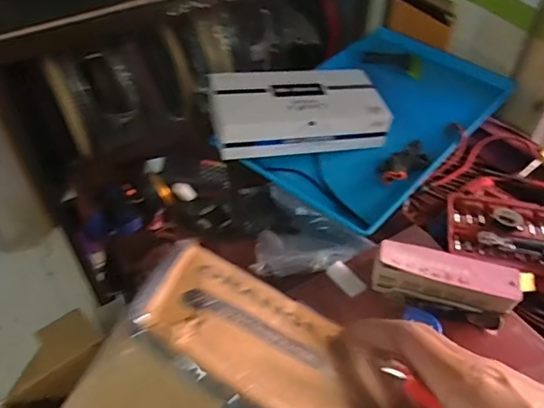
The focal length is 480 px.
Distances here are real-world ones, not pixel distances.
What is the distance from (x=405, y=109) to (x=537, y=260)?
61.1 cm

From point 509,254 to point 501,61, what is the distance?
0.741 m

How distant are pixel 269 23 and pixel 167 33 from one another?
312 mm

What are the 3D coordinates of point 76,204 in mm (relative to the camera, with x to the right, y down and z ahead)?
(-531, 3, 1360)

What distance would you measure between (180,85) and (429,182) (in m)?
0.778

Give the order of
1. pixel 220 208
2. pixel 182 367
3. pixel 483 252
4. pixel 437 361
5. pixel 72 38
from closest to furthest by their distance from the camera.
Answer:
pixel 182 367 → pixel 437 361 → pixel 483 252 → pixel 220 208 → pixel 72 38

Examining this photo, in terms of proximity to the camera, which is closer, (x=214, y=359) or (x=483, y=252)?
(x=214, y=359)

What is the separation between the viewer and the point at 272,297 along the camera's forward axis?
31.0cm

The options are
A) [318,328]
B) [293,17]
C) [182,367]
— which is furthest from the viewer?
[293,17]

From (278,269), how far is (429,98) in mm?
716

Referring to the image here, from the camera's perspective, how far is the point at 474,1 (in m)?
1.440

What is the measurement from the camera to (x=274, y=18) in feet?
4.990

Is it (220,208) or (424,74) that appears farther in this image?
(424,74)

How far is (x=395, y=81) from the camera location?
138.1 centimetres

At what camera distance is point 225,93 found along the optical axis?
1.136m

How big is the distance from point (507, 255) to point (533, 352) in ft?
0.634

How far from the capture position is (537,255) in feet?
2.874

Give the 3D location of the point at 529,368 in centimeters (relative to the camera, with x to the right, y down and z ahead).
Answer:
(41.3, 26.3, 75.2)

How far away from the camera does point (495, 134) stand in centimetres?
116.6

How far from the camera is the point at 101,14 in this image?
122.9 cm

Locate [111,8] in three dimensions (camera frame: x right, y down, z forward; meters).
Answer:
(-0.398, -0.487, 1.234)

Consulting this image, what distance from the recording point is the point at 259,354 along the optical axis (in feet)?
0.792

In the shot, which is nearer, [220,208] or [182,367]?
[182,367]
